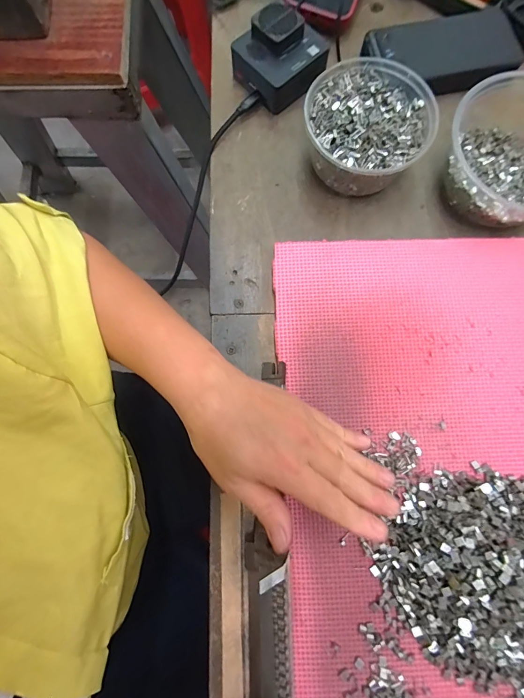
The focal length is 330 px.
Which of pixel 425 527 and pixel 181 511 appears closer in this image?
pixel 425 527

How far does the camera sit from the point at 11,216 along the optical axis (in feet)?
0.800

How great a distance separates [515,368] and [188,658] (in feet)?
1.740

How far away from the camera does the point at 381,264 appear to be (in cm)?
30.7

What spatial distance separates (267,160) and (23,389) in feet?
1.011

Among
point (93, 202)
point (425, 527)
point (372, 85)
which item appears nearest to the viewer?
point (425, 527)

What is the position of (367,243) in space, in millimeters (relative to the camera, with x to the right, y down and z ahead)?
(100, -100, 313)

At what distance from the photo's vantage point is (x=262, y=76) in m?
0.335

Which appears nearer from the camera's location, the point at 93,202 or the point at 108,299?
the point at 108,299

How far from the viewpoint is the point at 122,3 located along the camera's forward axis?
420mm

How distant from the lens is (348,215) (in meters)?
0.337

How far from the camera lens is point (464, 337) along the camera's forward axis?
0.295 m

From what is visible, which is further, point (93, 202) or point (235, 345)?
point (93, 202)

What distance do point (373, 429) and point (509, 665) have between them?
7.32 inches

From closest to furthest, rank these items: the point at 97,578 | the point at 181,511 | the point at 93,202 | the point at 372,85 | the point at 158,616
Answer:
the point at 97,578 < the point at 372,85 < the point at 158,616 < the point at 181,511 < the point at 93,202

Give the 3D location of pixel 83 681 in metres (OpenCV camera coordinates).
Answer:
(-0.109, 0.203, 0.201)

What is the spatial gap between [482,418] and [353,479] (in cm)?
14.2

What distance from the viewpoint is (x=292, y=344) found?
29.6 cm

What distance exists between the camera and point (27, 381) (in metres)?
0.170

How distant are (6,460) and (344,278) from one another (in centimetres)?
28.0

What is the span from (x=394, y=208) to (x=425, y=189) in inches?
1.47

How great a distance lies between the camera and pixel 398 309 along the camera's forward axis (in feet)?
0.979

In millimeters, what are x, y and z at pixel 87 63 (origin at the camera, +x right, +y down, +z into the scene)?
(-214, -351, 407)
